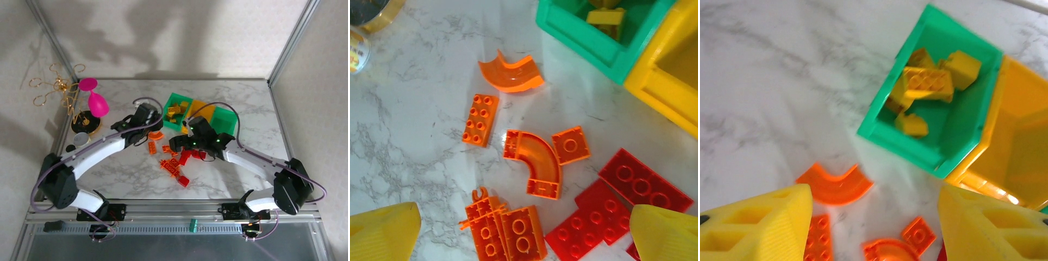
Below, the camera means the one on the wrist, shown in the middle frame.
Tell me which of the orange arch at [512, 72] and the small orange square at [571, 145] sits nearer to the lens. small orange square
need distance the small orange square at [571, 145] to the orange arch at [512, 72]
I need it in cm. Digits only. 11.2
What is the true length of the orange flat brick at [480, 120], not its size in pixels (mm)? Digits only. 62
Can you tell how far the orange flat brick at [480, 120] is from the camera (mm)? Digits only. 261
